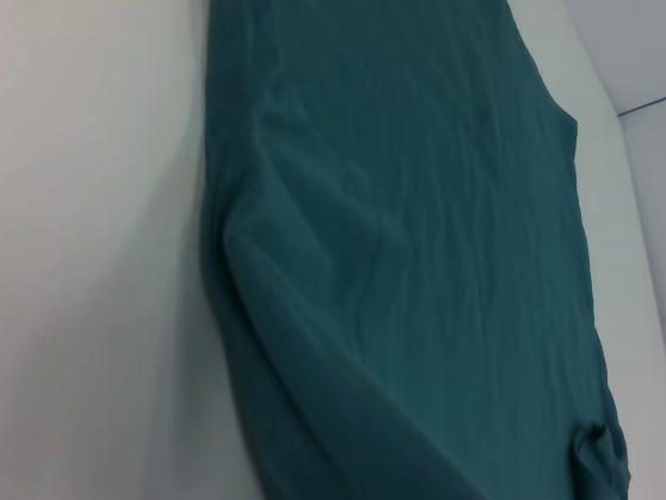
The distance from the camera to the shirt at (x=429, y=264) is 38.6 cm.
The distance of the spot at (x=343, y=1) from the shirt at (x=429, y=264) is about 14.8 cm.
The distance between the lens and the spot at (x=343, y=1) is 39.1 cm.
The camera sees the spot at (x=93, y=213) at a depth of 20.3 cm.
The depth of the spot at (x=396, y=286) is 33.8 cm.
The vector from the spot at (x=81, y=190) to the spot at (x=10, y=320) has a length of 4.5 cm.
